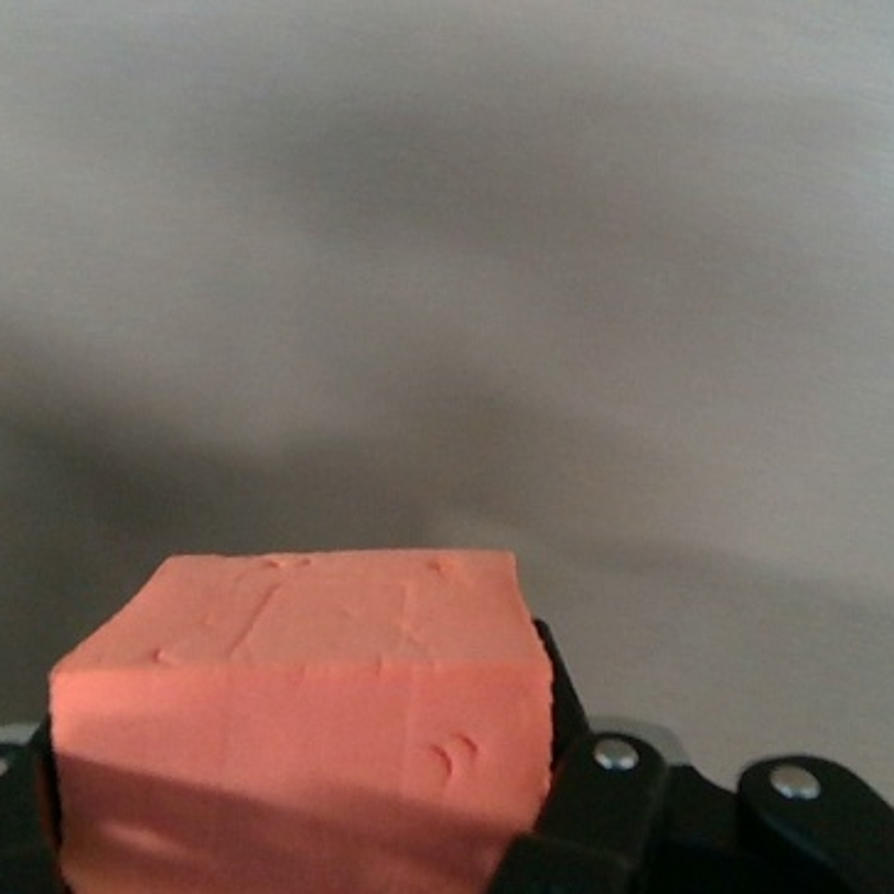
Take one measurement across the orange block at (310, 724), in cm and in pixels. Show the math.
Physical span ≈ 6.0 cm
Opposite edges: (52, 724), (548, 724)
Span in the image = 548 - 52 = 496 px
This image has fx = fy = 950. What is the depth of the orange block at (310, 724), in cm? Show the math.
Depth = focal length * physical span / span in the image = 950 * 6.0 / 496 = 11.5 cm
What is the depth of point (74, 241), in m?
0.25
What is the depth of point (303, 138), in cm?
22.7
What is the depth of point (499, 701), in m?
0.11
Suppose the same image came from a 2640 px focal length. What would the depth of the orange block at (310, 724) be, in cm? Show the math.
Depth = focal length * physical span / span in the image = 2640 * 6.0 / 496 = 31.9 cm
